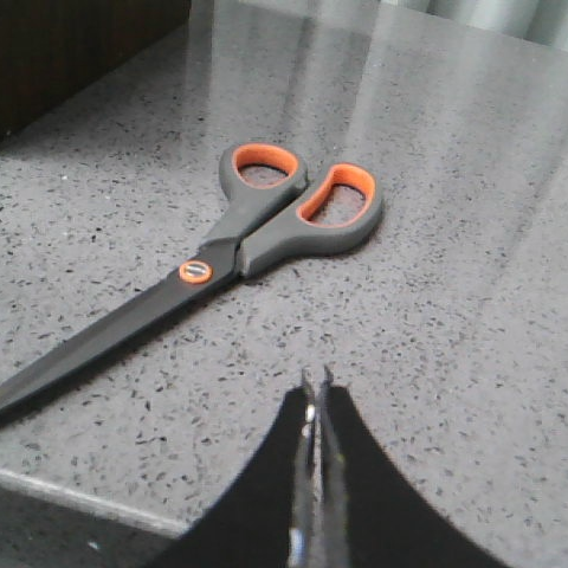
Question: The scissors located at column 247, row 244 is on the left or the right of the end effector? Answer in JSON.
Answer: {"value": "left"}

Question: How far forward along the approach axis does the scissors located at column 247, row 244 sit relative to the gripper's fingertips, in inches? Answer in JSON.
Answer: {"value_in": 4.9}

